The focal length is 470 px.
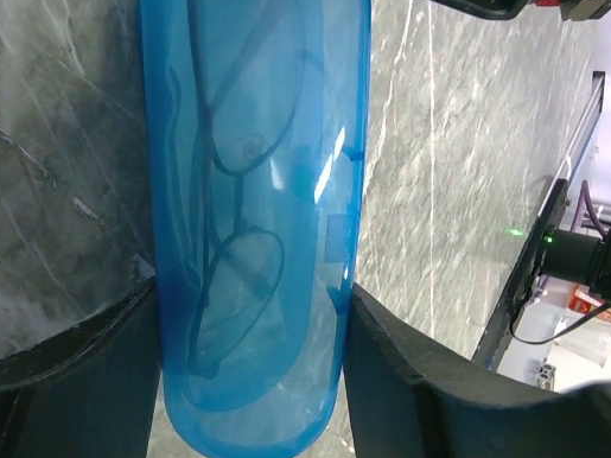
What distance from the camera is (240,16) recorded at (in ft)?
0.356

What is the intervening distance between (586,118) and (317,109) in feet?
2.364

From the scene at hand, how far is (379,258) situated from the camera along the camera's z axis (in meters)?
0.290

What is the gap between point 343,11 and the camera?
117mm

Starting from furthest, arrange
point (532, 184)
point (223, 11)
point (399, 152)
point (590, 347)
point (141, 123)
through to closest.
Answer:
point (590, 347), point (532, 184), point (399, 152), point (141, 123), point (223, 11)

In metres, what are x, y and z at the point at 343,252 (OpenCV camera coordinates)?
(0.010, 0.006, 0.130)

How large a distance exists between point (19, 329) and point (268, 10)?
0.110 meters

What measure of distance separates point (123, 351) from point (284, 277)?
1.80 inches

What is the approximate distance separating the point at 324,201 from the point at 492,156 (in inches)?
13.10

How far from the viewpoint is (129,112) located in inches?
5.44

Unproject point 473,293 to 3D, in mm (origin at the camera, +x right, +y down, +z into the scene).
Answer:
(166, 64, 469)

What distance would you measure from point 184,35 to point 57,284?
80mm

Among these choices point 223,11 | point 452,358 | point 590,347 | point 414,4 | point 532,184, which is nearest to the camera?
point 452,358

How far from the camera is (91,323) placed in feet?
0.327

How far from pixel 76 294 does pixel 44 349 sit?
58mm

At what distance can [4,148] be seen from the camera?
11.3cm

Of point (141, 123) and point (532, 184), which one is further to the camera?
point (532, 184)

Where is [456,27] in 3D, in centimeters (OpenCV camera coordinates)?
(9.4, -12.6, 29.7)

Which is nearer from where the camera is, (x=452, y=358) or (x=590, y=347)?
(x=452, y=358)

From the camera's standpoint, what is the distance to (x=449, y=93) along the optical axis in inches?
12.31

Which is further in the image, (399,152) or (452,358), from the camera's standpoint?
(399,152)

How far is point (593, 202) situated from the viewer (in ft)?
2.978

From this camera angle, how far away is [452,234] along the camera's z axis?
381 millimetres
